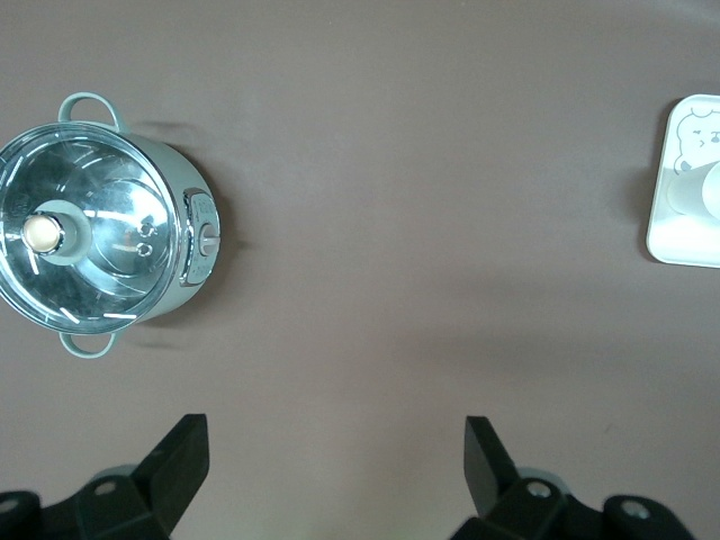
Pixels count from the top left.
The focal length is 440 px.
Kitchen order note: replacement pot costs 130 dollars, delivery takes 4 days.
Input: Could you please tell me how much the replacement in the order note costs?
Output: 130 dollars
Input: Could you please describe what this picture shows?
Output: A pale electric cooking pot with a clear lid sits on a plain greyish-beige surface, with a white tray holding a white cup partly in view on the right and two black gripper jaws at the bottom.
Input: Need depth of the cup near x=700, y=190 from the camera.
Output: Approx. 20.3 in
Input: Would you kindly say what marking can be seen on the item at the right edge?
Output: A cartoon animal outline
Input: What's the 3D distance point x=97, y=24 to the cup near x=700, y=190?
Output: Approx. 31.6 in
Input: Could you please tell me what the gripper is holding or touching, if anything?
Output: Nothing at all
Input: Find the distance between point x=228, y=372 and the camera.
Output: Approx. 25.4 in
